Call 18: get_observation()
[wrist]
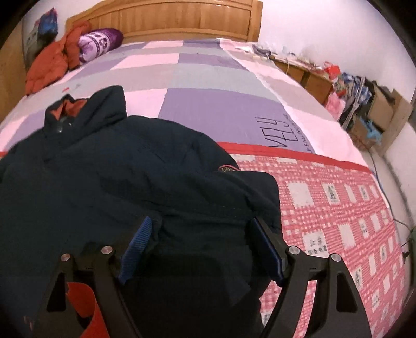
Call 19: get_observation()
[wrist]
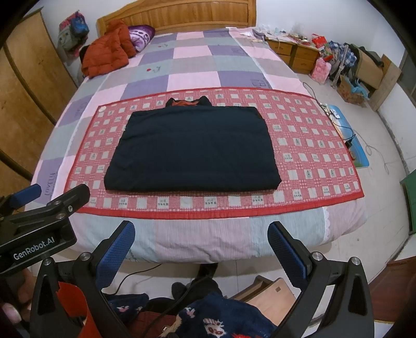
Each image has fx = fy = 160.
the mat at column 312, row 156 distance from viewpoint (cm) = 59.0
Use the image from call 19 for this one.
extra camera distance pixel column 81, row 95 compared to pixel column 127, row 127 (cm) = 29.8
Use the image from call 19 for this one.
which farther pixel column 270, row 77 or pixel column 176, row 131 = pixel column 270, row 77
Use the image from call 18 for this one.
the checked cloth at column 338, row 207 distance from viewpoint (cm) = 19.0
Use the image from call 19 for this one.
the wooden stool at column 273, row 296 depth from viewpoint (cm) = 50.5
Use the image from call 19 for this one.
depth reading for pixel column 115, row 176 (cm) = 56.0
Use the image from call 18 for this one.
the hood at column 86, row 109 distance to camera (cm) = 19.0
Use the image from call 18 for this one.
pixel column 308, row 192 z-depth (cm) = 20.3
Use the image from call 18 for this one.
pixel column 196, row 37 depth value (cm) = 105.6
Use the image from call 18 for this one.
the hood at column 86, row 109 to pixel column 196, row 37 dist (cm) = 143.6
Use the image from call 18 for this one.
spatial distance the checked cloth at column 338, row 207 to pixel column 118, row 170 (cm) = 32.1
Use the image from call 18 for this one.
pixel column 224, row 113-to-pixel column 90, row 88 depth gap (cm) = 8.0
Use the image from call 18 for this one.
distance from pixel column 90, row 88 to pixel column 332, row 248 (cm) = 73.2
